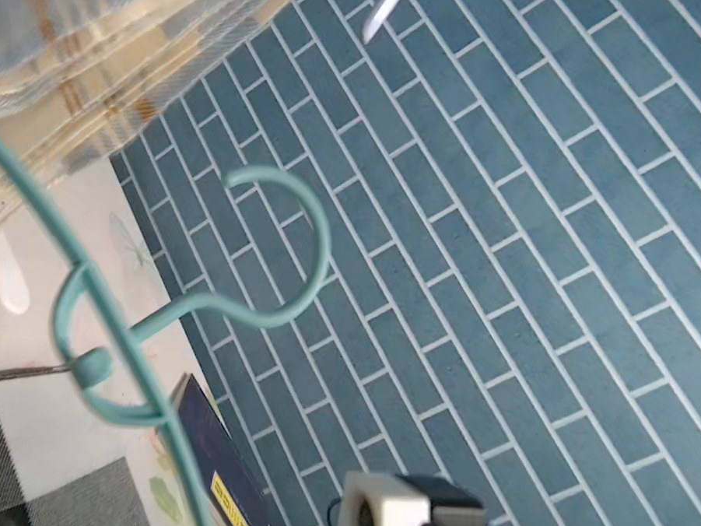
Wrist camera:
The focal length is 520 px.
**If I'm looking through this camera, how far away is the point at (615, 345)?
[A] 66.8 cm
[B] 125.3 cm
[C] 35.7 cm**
A

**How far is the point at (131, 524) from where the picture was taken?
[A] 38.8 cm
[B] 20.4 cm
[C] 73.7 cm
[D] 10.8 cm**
A

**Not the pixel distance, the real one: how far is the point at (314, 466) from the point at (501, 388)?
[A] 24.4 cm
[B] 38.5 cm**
A

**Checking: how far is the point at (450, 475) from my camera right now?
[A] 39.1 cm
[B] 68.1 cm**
B

